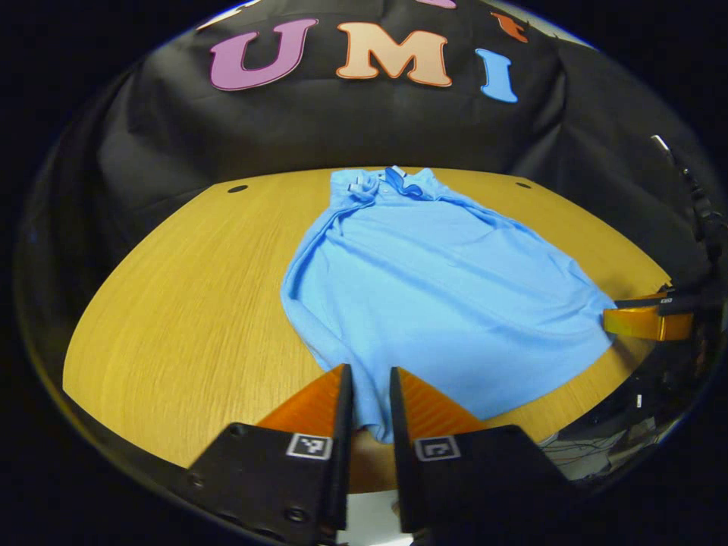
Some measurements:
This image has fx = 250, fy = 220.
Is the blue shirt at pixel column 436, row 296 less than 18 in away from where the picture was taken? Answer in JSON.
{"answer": true}
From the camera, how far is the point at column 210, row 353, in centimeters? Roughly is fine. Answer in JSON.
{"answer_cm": 16}
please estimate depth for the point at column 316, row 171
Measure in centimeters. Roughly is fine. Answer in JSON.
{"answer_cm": 62}
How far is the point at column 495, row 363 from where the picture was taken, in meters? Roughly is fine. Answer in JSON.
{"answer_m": 0.15}
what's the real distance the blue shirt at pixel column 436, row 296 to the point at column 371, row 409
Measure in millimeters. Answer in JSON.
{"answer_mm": 126}
